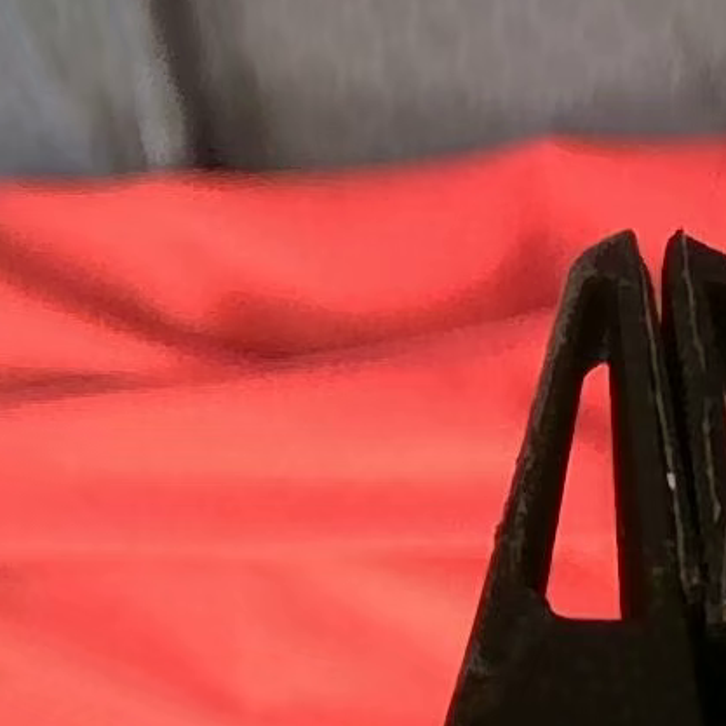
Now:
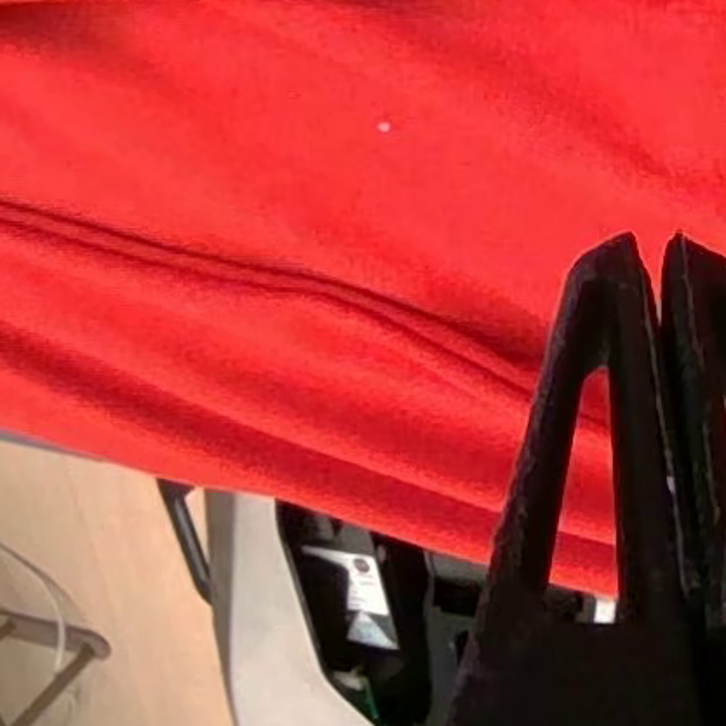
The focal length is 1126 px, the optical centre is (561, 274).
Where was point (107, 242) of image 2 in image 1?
out of view
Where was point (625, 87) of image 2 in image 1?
[197, 632]
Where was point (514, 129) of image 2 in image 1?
[101, 680]
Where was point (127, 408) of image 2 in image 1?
out of view
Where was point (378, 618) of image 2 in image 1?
out of view
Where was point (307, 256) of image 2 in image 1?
out of view
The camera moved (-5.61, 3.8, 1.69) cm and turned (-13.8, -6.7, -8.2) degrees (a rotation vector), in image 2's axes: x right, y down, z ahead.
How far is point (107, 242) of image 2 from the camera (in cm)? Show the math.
Match in image 1: out of view, so can't triangulate
Estimated depth ≈ 26.0 cm
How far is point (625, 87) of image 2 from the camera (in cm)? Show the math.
Match in image 1: (197, 632)
Lens distortion: small
Without the rotation = (197, 632) rotated by (13.8, 6.7, 8.2) degrees = (324, 302)
Shift in x = 324 - 625 = -301 px
Pixels from centre = 324 - 561 = -237 px
Depth = (focal length × move right - pixels from centre × move ahead) / shift = (1126 × (-5.61) - (-237) × 1.69) / (-301) = (-6316.86 - (-400.53)) / (-301) = -5916.33 / (-301) = 19.7 cm
